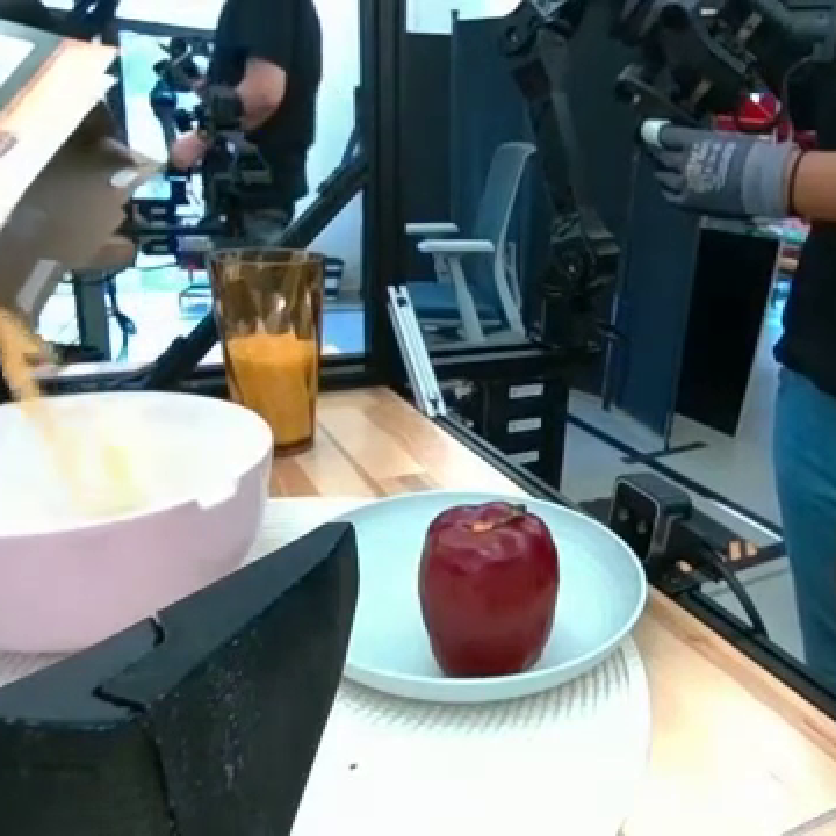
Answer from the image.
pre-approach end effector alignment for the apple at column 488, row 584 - 1 in left and 5 in down
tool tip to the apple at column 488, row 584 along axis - 7 in
